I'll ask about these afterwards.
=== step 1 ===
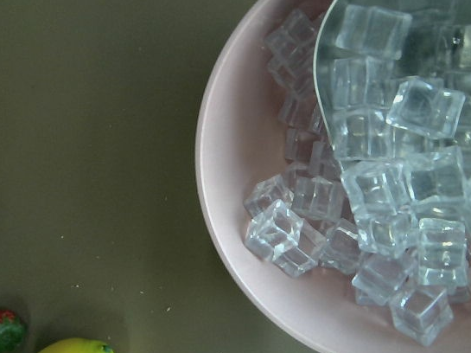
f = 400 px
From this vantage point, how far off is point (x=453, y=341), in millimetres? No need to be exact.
Point (x=453, y=341) lies at roughly 198 mm from the camera.

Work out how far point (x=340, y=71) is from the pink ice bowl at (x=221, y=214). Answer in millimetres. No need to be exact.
Measured point to point, point (x=340, y=71) and the pink ice bowl at (x=221, y=214) are 91 mm apart.

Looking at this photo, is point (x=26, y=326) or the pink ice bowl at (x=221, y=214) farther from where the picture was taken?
As for point (x=26, y=326) and the pink ice bowl at (x=221, y=214), the farther away is point (x=26, y=326).

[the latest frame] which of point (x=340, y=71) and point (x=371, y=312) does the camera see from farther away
Of the pair point (x=340, y=71) and point (x=371, y=312), the one farther out is point (x=371, y=312).

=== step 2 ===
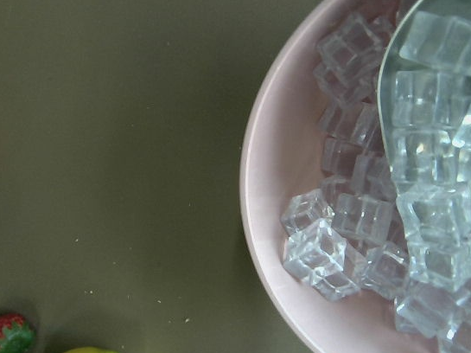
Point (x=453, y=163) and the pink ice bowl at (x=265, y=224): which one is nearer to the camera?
When point (x=453, y=163) and the pink ice bowl at (x=265, y=224) are compared by distance to the camera, the closer is point (x=453, y=163).

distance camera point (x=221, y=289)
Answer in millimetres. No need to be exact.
The distance from the camera to point (x=221, y=289) is 285 mm.

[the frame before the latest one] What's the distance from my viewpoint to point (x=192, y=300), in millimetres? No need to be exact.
The picture puts point (x=192, y=300) at a depth of 303 mm.

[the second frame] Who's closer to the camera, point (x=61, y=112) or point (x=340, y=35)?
Of point (x=340, y=35) and point (x=61, y=112), the one nearer the lens is point (x=340, y=35).

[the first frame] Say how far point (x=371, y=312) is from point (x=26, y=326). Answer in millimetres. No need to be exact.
The segment joining point (x=371, y=312) and point (x=26, y=326) has a length of 267 mm.

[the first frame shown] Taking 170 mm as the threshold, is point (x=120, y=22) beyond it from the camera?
yes

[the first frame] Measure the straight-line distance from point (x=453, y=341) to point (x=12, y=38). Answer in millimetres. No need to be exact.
Between point (x=453, y=341) and point (x=12, y=38), the distance is 348 mm.

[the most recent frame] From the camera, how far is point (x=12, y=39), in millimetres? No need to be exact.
Point (x=12, y=39) sits 282 mm from the camera.

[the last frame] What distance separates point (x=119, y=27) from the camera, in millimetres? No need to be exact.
Judging by eye, point (x=119, y=27) is 271 mm from the camera.

